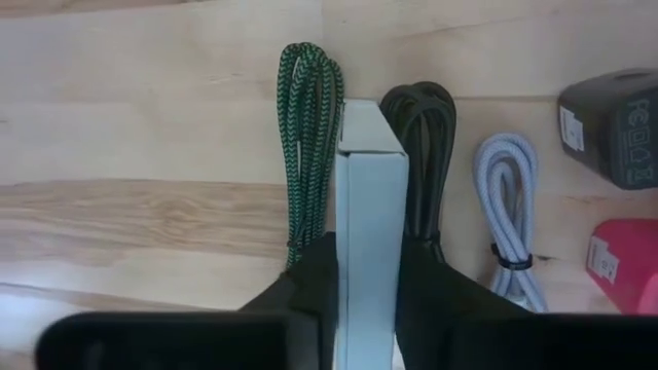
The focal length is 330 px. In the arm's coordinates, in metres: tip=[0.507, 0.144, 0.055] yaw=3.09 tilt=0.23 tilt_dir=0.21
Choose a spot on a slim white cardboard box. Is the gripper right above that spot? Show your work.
Slim white cardboard box: pixel (368, 211)
Where the gripper would land: (363, 243)
Error right in the picture: about 0.004 m
Error up in the picture: about 0.027 m
Picture right, in the arm's axes = (cos(yaw), sin(yaw)) = (cos(3.09), sin(3.09)) = (-0.999, 0.052)
Picture up, in the arm's axes = (-sin(yaw), cos(yaw)) = (-0.052, -0.999)
Move = error right * picture right + error up * picture up = 0.004 * (-0.999, 0.052) + 0.027 * (-0.052, -0.999) = (-0.005, -0.027) m
Target = tip + move = (0.507, 0.144) + (-0.005, -0.027) = (0.502, 0.117) m
Distance to move = sqrt((-0.005)^2 + (-0.027)^2) = 0.027 m
Lined up (within 0.02 m)? 0.027 >= 0.02, so no
